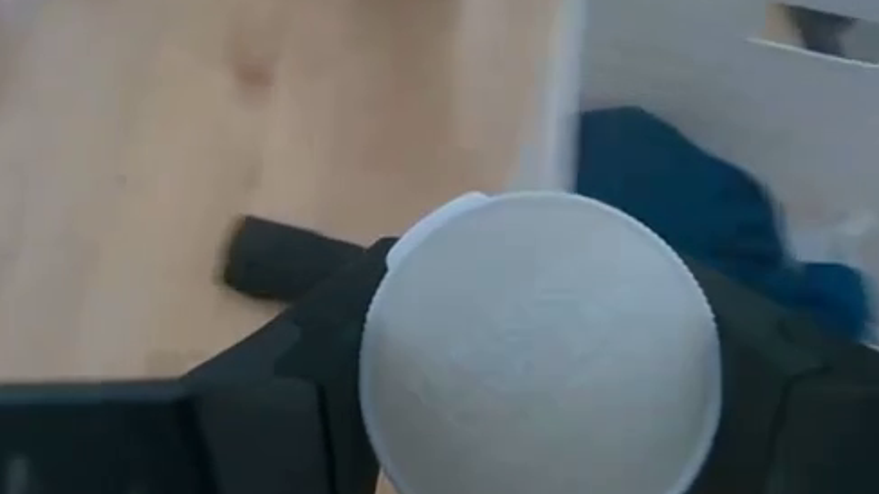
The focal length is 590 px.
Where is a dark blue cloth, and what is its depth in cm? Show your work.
Location: (647, 172)
Endpoints: (580, 133), (869, 303)
Size in the image = sqrt((869 - 580)^2 + (303 - 133)^2) = 335 px
Physical size ≈ 17.6 cm
Distance from the camera = focal length * physical size / size in the image = 590 * 17.6 / 335 = 31.0 cm
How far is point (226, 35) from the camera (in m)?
0.471
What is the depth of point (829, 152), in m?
0.356
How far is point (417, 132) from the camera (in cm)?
45.3
